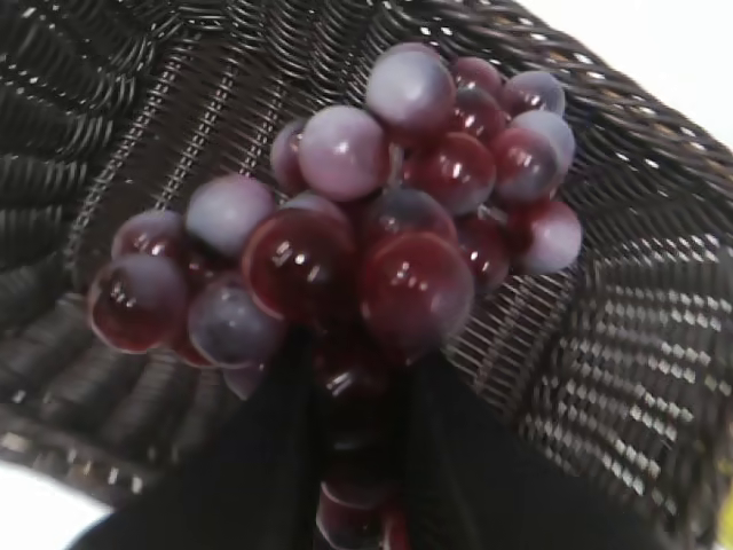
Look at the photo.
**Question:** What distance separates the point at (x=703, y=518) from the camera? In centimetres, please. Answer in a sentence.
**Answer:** From the lens, the point at (x=703, y=518) is about 18.3 cm away.

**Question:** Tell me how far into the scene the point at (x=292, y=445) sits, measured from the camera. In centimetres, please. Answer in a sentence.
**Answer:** The point at (x=292, y=445) lies at roughly 7.7 cm from the camera.

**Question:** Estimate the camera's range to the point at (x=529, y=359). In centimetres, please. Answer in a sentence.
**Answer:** The point at (x=529, y=359) has a depth from the camera of 28.7 cm.

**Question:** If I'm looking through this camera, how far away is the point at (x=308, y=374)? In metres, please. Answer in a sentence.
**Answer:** The point at (x=308, y=374) is at a depth of 0.096 m.

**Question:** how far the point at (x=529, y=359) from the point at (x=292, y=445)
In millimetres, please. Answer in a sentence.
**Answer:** The direct distance between the point at (x=529, y=359) and the point at (x=292, y=445) works out to 231 mm.

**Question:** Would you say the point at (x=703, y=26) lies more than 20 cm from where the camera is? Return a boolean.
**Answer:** true

